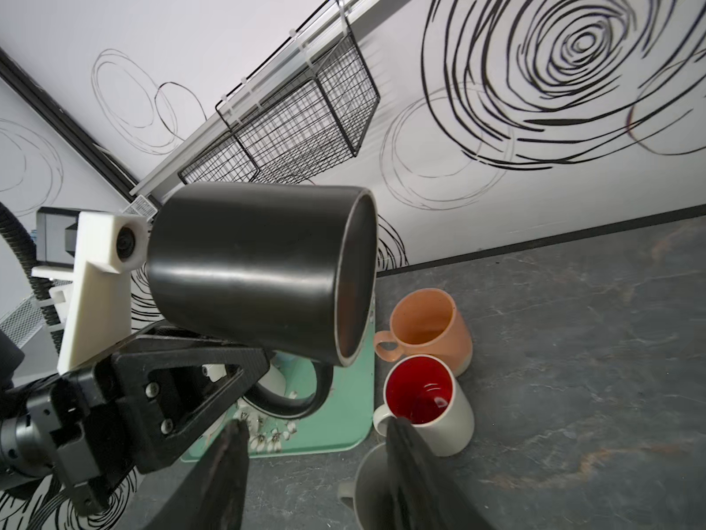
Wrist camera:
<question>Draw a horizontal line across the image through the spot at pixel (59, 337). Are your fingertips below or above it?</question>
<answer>In the image, the fingertips are below the spot at pixel (59, 337).</answer>
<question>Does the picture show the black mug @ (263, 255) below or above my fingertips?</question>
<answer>In the picture, the black mug @ (263, 255) is above the fingertips.</answer>
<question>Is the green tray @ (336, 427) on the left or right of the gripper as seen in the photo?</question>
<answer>It's right for the green tray @ (336, 427).</answer>
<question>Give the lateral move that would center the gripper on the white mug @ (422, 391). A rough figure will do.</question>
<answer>Best guess: 14 cm right.</answer>
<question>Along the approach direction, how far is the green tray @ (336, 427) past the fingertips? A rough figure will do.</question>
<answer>Approx. 24 cm.</answer>
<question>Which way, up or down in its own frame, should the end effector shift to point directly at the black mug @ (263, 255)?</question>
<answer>Go up.</answer>
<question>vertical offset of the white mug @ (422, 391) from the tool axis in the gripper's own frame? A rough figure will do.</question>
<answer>It's 23 cm down in the gripper's frame.</answer>
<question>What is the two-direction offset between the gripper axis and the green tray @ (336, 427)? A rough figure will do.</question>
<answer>Go 3 cm right and 33 cm down.</answer>
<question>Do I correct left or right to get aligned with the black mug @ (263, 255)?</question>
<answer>The answer is left.</answer>
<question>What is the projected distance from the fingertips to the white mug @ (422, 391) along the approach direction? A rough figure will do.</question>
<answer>About 22 cm, forward only.</answer>
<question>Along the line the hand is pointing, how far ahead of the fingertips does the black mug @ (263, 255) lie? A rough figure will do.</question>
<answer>The black mug @ (263, 255): 4 cm.</answer>
